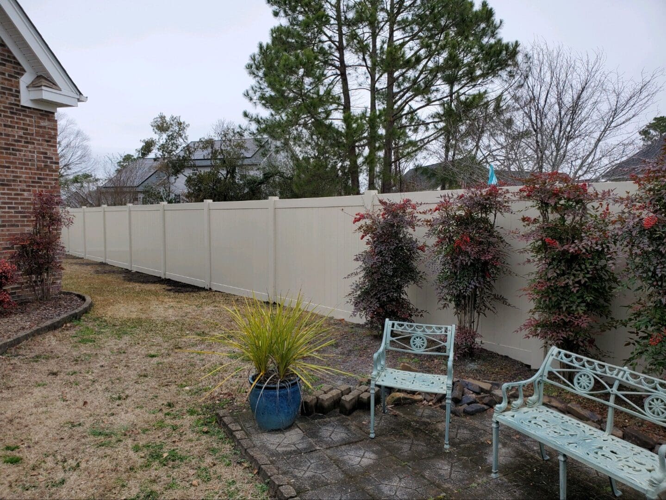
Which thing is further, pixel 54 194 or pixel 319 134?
pixel 319 134

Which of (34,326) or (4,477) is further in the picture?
(34,326)

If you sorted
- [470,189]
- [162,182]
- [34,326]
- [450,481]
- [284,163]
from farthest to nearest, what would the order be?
[162,182] > [284,163] > [34,326] > [470,189] > [450,481]

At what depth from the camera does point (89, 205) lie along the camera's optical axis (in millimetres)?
27844

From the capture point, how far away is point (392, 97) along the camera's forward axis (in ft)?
42.6

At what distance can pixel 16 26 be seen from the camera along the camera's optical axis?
23.7 feet

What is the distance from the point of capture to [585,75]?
1052cm

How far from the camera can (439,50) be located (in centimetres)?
1204

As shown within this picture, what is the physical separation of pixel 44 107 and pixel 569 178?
8191mm

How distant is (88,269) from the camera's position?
1445 cm

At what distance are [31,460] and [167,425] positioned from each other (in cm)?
94

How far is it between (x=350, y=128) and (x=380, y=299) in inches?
276

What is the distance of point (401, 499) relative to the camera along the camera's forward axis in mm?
2729

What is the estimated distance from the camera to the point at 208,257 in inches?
420

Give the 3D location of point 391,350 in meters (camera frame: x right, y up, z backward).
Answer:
(0.75, -1.29, -5.96)

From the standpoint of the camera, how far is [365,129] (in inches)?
472

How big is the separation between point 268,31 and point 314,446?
12.8 metres

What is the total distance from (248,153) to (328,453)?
1842 centimetres

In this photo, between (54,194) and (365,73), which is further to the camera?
(365,73)

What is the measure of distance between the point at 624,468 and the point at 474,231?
295 centimetres

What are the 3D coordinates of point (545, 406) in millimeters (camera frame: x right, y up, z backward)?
(1727, -1270, -3781)

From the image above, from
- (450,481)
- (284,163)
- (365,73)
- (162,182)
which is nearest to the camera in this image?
(450,481)

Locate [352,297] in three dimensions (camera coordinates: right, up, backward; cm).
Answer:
(27, -65, -639)
